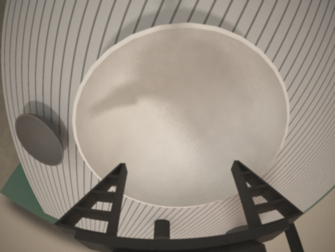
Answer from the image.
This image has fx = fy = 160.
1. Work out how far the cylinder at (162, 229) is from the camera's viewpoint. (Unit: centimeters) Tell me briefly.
Approximately 32.1 cm.
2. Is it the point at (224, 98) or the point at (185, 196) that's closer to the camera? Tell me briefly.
Closer: the point at (224, 98)
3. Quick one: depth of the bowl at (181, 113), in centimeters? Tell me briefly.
It's about 18.2 cm away.
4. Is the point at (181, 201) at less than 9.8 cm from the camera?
No
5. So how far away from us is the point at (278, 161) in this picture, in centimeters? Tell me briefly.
The depth is 23.4 cm.
